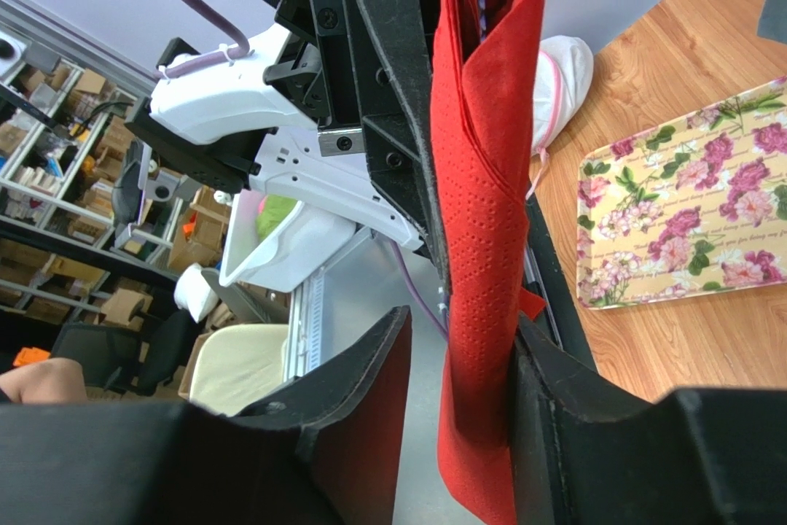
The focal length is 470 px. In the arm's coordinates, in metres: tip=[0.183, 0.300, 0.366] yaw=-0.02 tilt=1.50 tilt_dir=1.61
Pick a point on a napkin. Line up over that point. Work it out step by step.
Napkin: pixel (482, 219)
Where the gripper would land: (746, 469)
Error right in the picture ≈ 0.043 m (as if seen from straight overhead; perspective puts the point's pixel left of the landing spot)
Error up in the picture ≈ -0.009 m (as if seen from straight overhead; perspective puts the point's pixel above the landing spot)
Picture right, in the arm's axes = (cos(yaw), sin(yaw)) = (cos(-0.02), sin(-0.02)) = (1.000, -0.020)
Picture up, in the arm's axes = (-sin(yaw), cos(yaw)) = (0.020, 1.000)
Move = error right * picture right + error up * picture up = 0.043 * (1.000, -0.020) + (-0.009) * (0.020, 1.000) = (0.043, -0.010) m
New position = tip + move = (0.183, 0.300) + (0.043, -0.010) = (0.226, 0.290) m
Length of the move = sqrt(0.043^2 + (-0.010)^2) = 0.044 m
Lined up before the move (within 0.02 m)? 0.044 >= 0.02, so no
